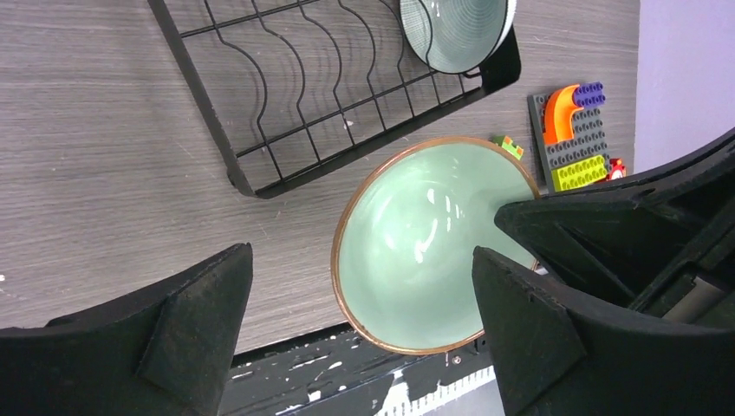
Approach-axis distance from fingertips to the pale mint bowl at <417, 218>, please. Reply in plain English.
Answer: About 5.2 cm along the axis.
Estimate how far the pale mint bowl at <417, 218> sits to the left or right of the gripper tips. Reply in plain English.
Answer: Just about 3.1 cm to the right.
